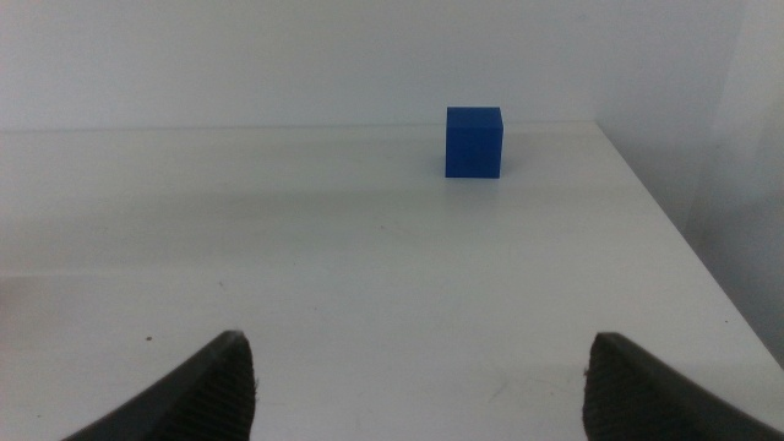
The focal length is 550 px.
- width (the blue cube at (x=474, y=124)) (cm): 4.9
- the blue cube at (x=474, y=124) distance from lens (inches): 19.5
